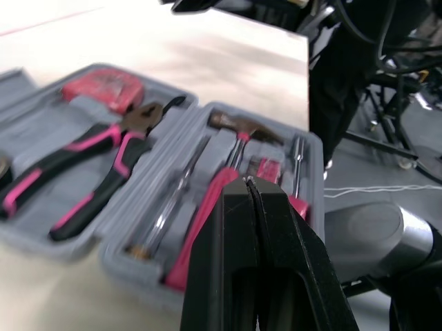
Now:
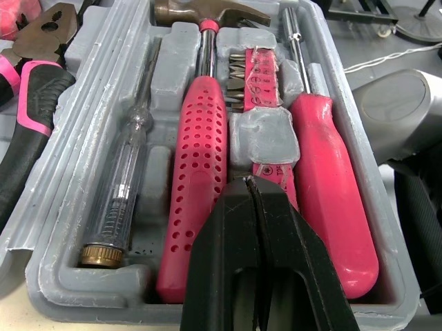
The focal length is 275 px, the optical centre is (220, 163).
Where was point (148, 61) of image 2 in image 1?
[197, 149]
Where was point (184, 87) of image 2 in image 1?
[215, 171]
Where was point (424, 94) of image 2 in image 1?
[398, 225]
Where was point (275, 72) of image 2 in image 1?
[277, 177]
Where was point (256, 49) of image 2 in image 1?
[268, 160]
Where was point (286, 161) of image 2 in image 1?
hidden
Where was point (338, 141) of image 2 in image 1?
hidden
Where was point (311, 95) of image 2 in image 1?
[295, 199]
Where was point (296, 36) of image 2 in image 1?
[299, 158]
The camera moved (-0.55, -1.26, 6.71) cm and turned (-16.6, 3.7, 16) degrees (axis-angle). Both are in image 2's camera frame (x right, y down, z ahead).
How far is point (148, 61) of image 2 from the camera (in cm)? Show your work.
Match in image 1: (197, 149)
Lens distortion: small
With the camera's turn undone = (197, 149) rotated by (16.6, -3.7, -16) degrees = (163, 76)
Parallax in x = 163 − 148 = 15 px
Pixels from centre = 163 − 220 = -57 px
Depth = (focal length × move right − pixels from centre × move ahead) ÷ parallax = (275 × (-0.55) − (-57) × 6.71) ÷ 15 = (-151.25 − (-382.47)) ÷ 15 = 231.22 ÷ 15 = 15.4 cm
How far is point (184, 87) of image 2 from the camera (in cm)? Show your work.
Match in image 1: (215, 171)
Lens distortion: small
With the camera's turn undone = (215, 171) rotated by (16.6, -3.7, -16) degrees = (188, 94)
Parallax in y = 94 − 87 = 7 px, too small to triangulate
Estimated depth ≈ 13.7 cm
